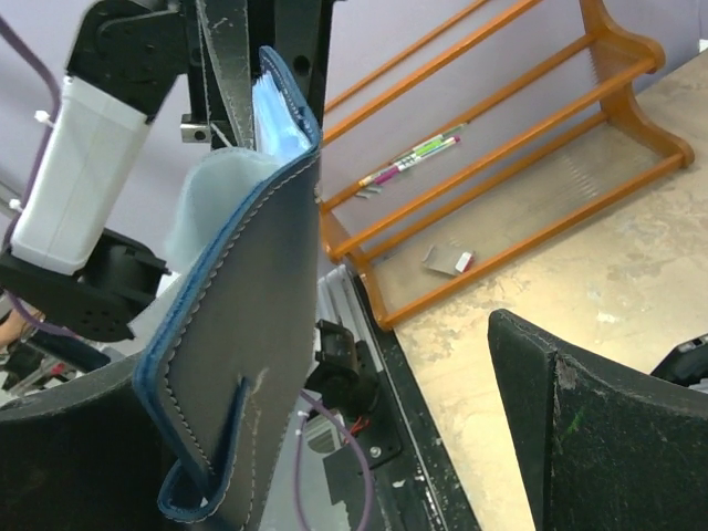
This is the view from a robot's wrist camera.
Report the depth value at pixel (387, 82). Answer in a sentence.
Pixel (387, 82) sits about 0.604 m away.

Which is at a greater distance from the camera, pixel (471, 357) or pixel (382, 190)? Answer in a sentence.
Pixel (382, 190) is more distant.

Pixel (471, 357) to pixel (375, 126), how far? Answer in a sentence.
That's roughly 0.373 m.

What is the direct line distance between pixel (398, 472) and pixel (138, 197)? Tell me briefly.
Just about 0.550 m.

